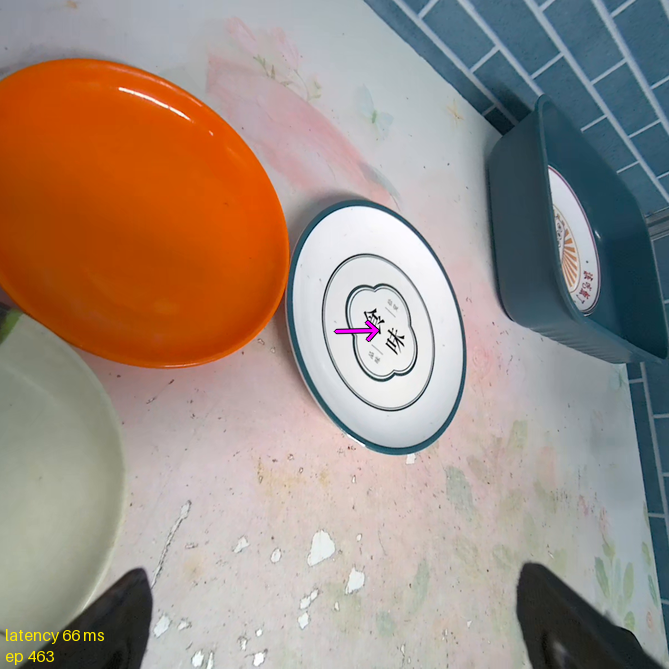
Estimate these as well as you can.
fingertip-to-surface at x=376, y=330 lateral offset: 3.7 cm to the right
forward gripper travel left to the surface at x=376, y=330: 21.3 cm
